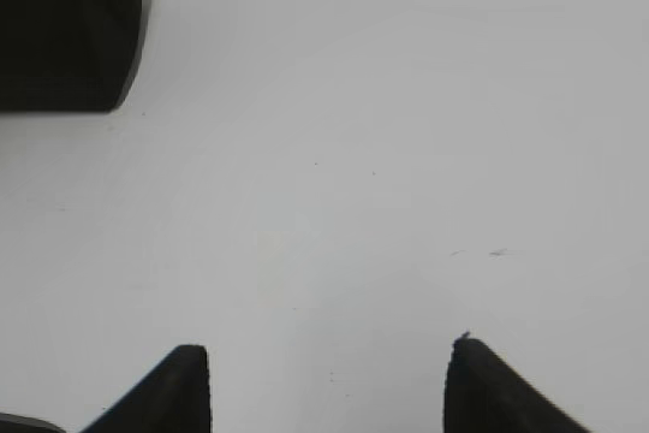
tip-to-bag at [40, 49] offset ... Left: 19.2 cm, up: 4.0 cm and forward: 33.6 cm.
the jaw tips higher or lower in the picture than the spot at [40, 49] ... Lower.
